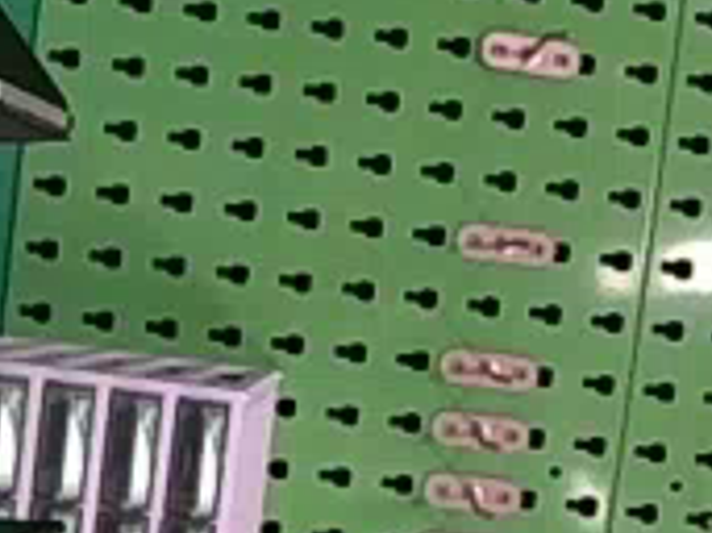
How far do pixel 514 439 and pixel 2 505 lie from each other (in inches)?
14.57

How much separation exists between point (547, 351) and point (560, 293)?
0.156 feet

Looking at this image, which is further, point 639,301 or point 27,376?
point 639,301

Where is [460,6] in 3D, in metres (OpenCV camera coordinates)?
(0.084, -0.203, 0.713)

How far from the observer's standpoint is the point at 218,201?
72.1 cm

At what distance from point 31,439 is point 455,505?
32.2cm

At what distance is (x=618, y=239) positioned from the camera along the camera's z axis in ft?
2.302

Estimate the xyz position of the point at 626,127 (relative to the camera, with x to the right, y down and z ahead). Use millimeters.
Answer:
(215, -110, 702)

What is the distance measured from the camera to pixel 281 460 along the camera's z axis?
715mm

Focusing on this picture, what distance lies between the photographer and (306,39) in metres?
0.720

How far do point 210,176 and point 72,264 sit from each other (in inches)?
5.01

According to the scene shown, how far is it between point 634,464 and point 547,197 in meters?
0.225

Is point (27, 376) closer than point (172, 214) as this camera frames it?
Yes

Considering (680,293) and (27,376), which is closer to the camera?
(27,376)

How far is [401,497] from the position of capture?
70.8cm

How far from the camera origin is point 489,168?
2.324 ft

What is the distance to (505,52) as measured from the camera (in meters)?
0.707

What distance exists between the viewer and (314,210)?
0.743 m

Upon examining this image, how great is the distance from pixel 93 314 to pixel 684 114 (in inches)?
19.50

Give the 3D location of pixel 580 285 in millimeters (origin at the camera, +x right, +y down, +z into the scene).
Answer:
(180, 15, 703)

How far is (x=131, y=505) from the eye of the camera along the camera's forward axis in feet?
1.852
